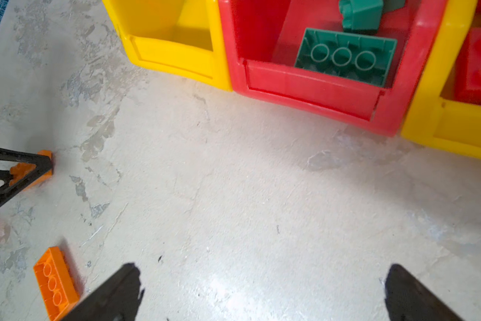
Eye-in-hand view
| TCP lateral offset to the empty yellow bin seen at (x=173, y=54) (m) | left by 0.073 |
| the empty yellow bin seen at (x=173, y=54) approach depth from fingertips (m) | 0.161 |
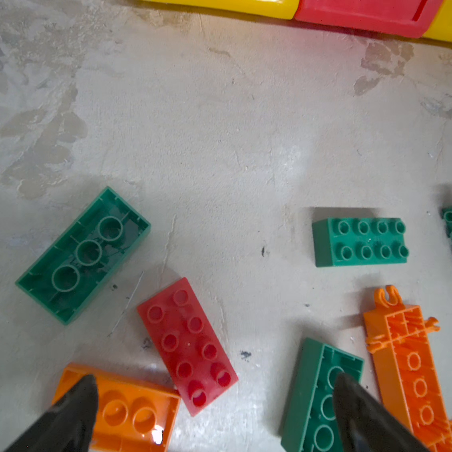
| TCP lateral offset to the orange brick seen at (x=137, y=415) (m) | left by 0.041 |
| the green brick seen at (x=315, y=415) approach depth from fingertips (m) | 0.038 |
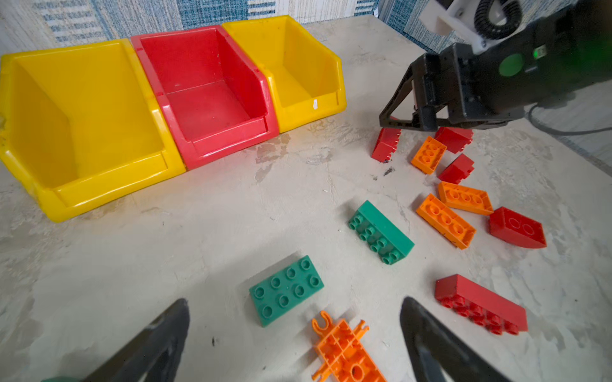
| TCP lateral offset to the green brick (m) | left by 0.005 |
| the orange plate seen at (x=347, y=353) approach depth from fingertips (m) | 0.036 |
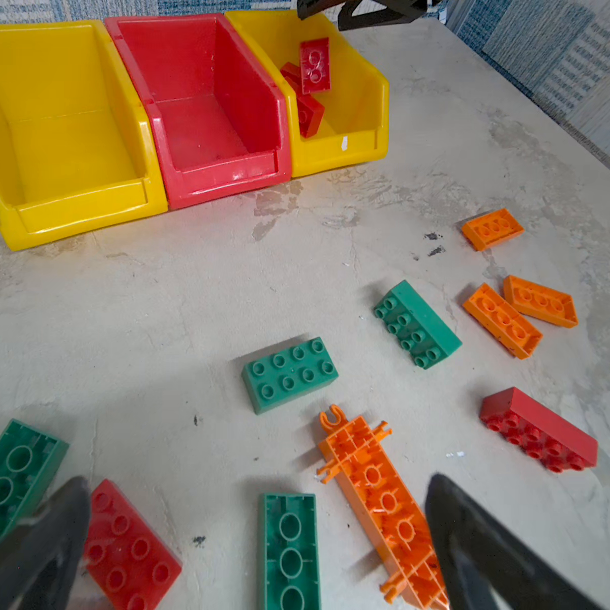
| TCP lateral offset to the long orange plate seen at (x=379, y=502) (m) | right by 0.078 |
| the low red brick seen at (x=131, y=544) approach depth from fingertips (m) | 0.048 |
